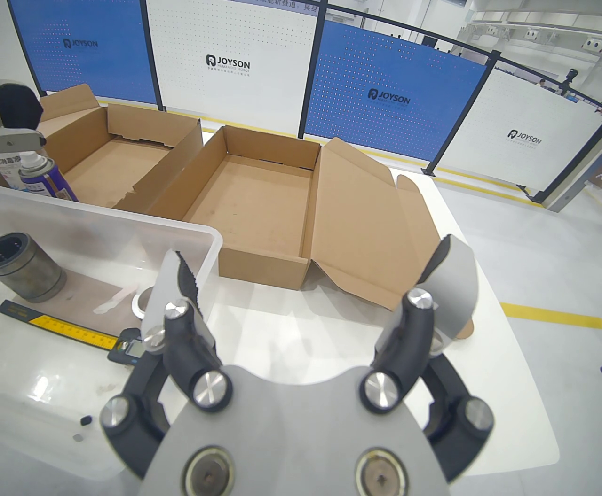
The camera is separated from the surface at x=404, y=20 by 213.3 cm.
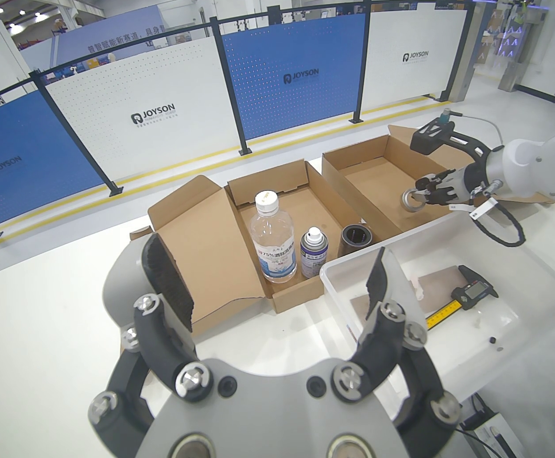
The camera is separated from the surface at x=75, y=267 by 48.1 cm.
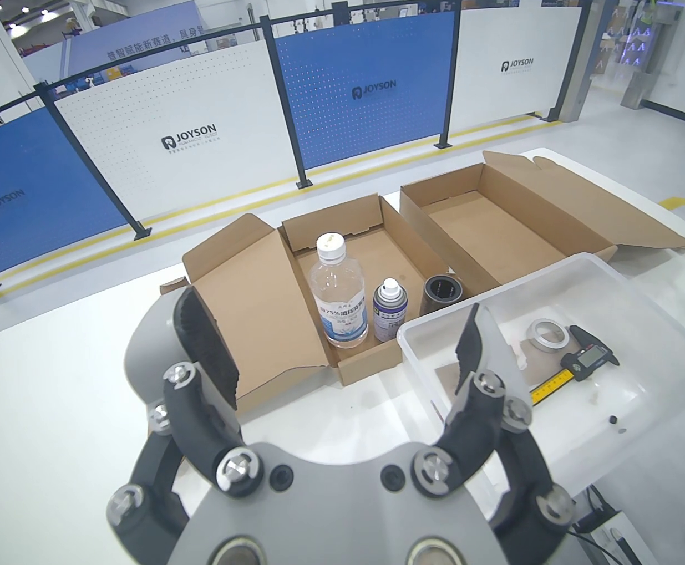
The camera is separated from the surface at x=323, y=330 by 39.6 cm.
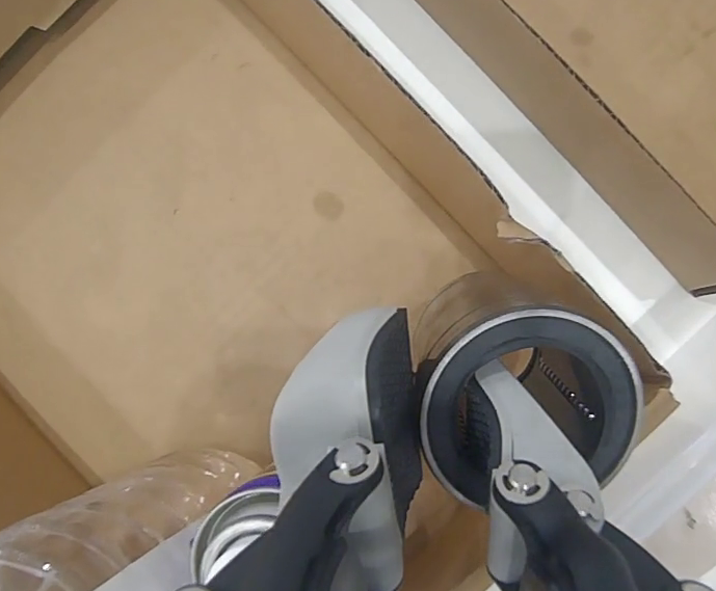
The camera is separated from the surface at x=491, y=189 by 15.3 cm.
